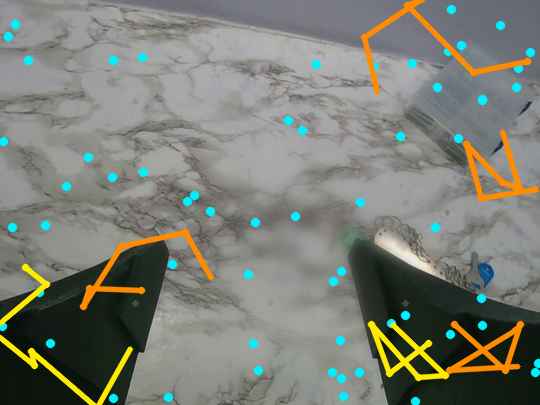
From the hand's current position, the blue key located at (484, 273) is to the right.
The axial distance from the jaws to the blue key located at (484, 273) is 126 millimetres.
